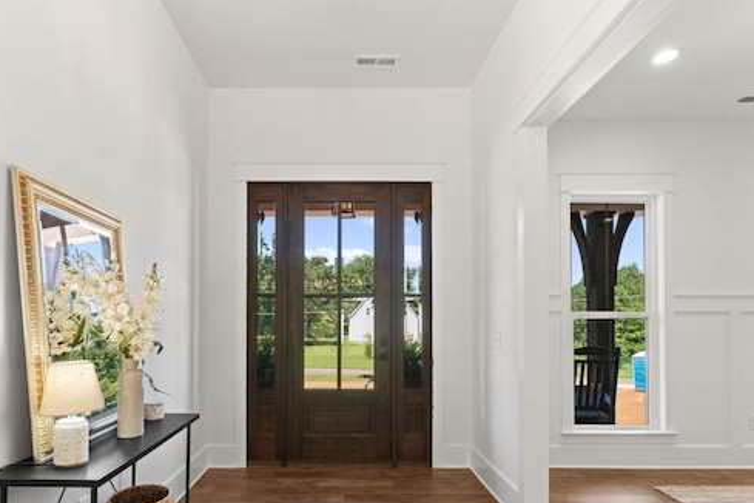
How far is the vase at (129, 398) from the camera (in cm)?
227.5
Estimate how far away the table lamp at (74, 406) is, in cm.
176.5
